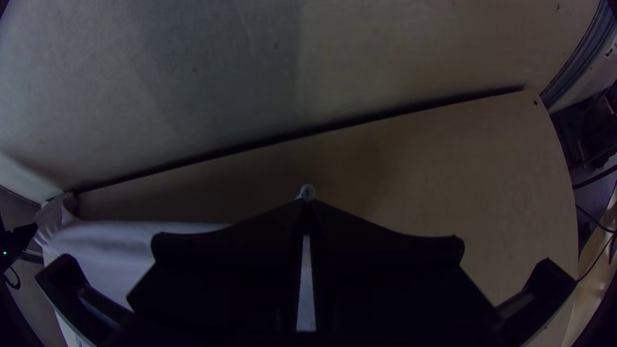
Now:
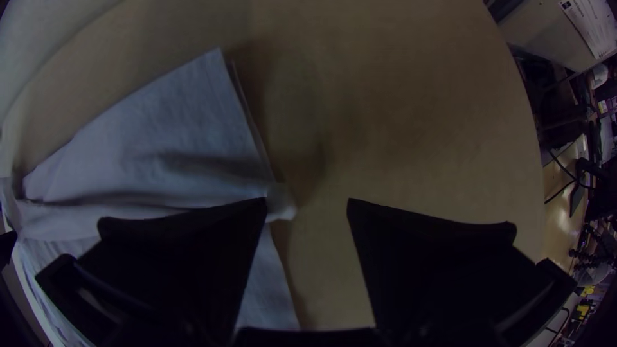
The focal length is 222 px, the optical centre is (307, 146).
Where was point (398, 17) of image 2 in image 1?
[474, 227]
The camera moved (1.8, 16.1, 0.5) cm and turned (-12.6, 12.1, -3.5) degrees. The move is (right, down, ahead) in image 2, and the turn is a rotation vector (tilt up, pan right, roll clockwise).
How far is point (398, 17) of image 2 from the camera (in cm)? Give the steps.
Same point in image 1: (474, 227)
Lens distortion: too large to triangulate
Depth by eye ≈ 16.7 cm
